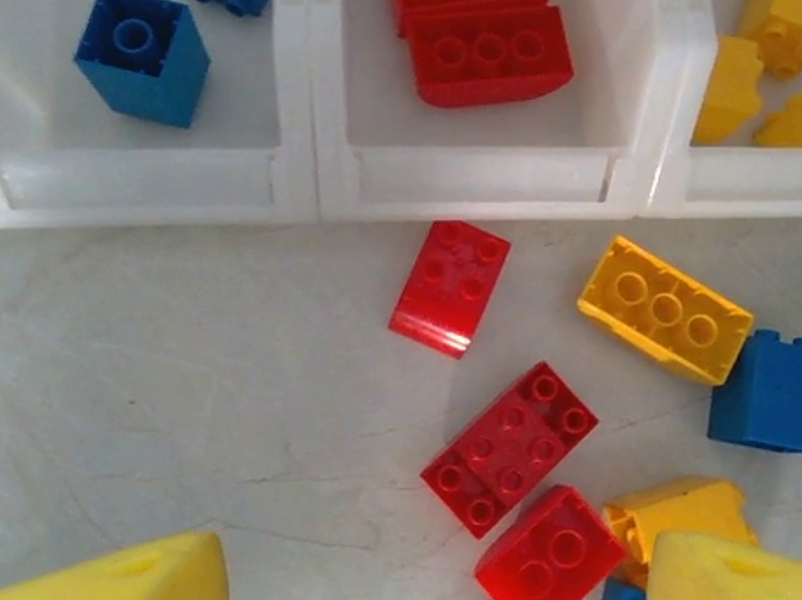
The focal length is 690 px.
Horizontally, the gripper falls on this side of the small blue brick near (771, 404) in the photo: left
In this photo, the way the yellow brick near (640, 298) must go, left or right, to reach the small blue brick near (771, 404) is right.
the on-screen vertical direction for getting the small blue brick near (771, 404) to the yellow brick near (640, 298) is up
